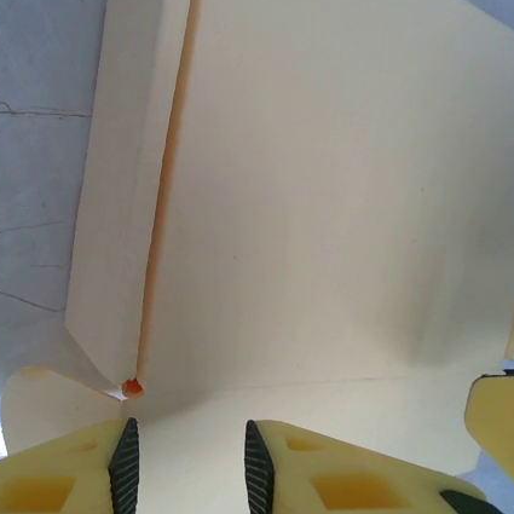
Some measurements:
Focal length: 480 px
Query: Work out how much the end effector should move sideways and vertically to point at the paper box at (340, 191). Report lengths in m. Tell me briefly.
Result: Approximately 0.038 m right and 0.036 m up.
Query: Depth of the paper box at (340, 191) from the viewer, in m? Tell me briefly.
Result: About 0.120 m.
